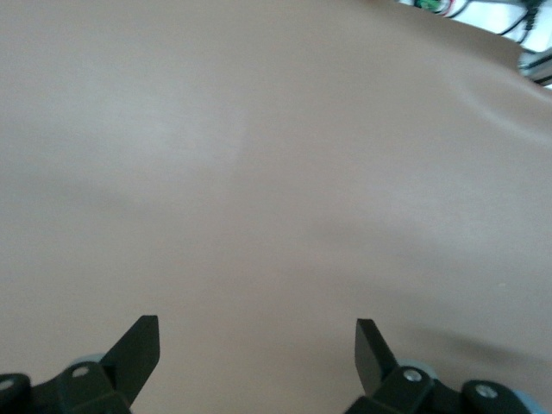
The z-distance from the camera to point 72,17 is 20.4 inches.
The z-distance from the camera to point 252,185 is 21.4 inches.
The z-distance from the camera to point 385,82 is 20.6 inches.
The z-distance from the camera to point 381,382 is 4.4 inches.
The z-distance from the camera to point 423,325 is 22.1 inches.
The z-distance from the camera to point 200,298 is 22.0 inches.
